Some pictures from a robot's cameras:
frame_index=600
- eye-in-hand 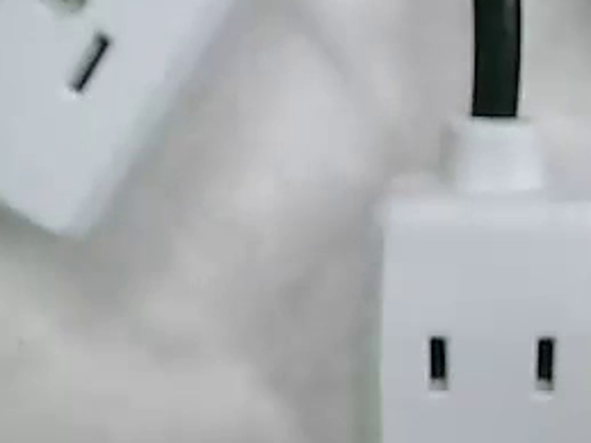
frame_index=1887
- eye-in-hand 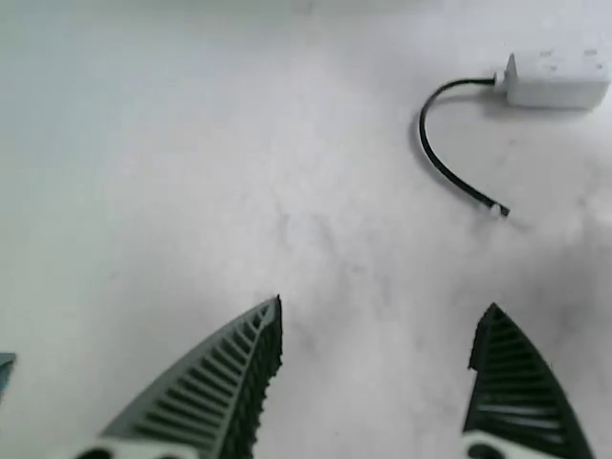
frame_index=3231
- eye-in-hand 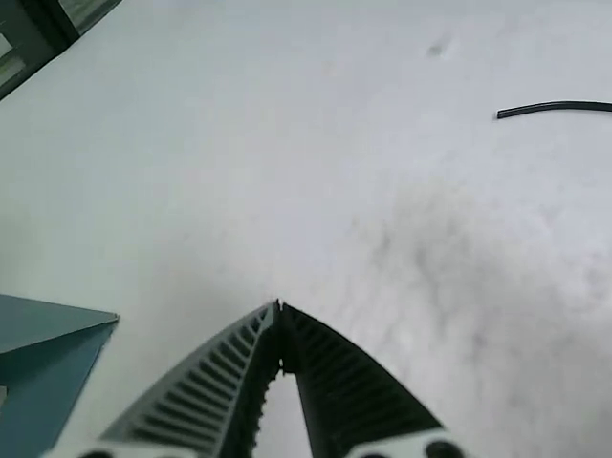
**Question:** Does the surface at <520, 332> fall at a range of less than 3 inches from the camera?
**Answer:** No

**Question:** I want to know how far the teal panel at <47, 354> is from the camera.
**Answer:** 8 inches.

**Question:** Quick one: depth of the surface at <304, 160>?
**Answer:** 10 inches, roughly.

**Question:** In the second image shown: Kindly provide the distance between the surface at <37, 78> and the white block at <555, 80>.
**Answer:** 12 inches

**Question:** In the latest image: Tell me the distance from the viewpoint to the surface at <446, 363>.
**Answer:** The camera is 7 inches from the surface at <446, 363>.

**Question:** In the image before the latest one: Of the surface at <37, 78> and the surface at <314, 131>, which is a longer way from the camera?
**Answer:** Farther: the surface at <37, 78>

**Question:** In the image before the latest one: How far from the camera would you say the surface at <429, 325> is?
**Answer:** It's roughly 7 inches from the lens.

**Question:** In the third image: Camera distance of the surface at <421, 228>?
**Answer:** Roughly 8 inches.

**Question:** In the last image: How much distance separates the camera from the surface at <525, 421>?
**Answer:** It's about 7 inches away.

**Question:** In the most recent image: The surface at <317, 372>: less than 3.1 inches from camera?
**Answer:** No

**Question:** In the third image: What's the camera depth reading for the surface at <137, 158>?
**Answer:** 10 inches or so.

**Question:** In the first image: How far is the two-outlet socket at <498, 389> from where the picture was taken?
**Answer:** 4 inches.

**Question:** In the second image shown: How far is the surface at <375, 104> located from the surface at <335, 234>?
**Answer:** Somewhere around 3 inches.

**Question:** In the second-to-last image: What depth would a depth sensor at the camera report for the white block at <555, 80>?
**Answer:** Somewhere near 8 inches.

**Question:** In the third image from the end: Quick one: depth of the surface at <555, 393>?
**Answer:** That's 4 inches.

